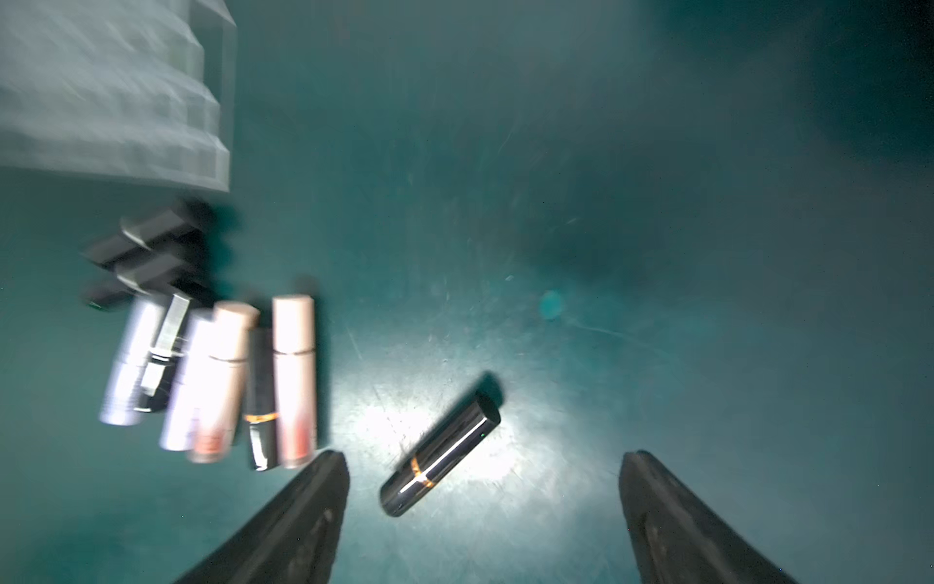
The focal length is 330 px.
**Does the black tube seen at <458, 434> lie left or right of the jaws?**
left

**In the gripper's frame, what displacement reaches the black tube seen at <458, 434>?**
11 mm left / 59 mm down / 62 mm forward

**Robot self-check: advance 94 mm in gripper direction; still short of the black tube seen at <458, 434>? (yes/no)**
no

